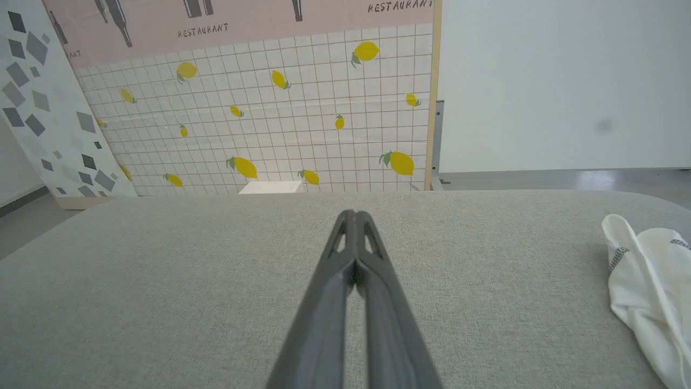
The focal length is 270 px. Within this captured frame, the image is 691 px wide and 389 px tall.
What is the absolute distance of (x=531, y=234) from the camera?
0.31 m

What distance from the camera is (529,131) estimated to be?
968mm

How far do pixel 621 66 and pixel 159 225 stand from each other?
1.34m

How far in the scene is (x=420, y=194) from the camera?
1.361 feet

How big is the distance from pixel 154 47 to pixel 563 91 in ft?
4.51

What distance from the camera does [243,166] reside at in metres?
1.02

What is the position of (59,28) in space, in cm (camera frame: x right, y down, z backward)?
(-99.1, -57.1, -84.5)

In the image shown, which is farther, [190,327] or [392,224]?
[392,224]

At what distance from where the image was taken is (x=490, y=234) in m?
0.31

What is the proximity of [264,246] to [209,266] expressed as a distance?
2.55 inches

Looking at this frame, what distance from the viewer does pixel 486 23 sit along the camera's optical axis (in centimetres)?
82.4

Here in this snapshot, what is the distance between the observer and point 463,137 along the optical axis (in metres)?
1.02

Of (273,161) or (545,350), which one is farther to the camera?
(273,161)

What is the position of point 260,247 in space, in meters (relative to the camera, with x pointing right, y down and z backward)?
(-0.104, 0.066, -0.325)

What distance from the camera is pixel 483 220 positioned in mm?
340

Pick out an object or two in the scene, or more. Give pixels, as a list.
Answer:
- garment (644, 281)

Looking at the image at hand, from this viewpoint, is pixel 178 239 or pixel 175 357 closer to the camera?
pixel 175 357

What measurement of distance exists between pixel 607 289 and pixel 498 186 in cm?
93.2
